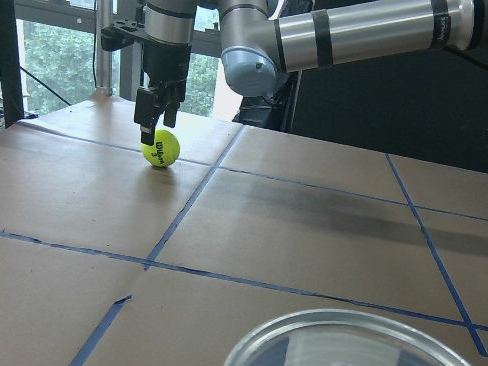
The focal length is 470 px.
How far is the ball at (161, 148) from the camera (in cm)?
84.6
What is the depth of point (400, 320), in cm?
55.1
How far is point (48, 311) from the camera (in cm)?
44.7
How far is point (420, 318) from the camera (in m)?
0.563
